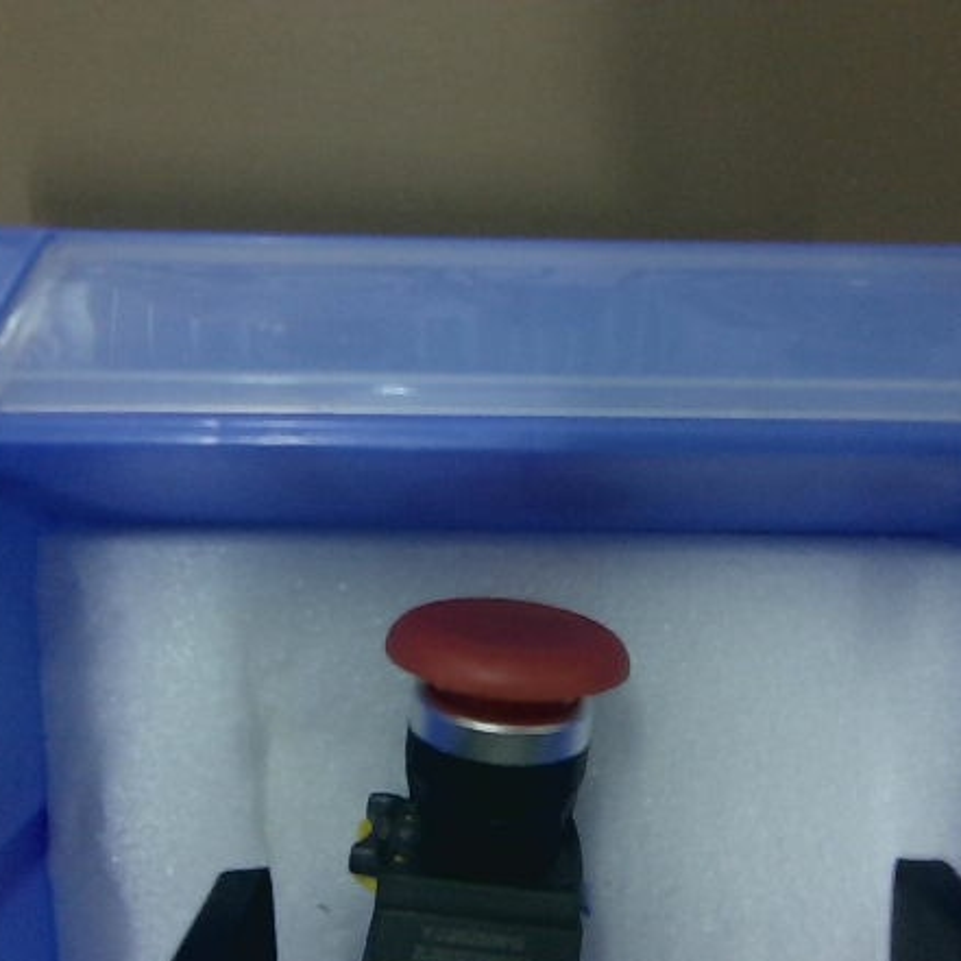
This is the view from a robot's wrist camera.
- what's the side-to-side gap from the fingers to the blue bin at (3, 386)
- Probably 8.0 cm left.
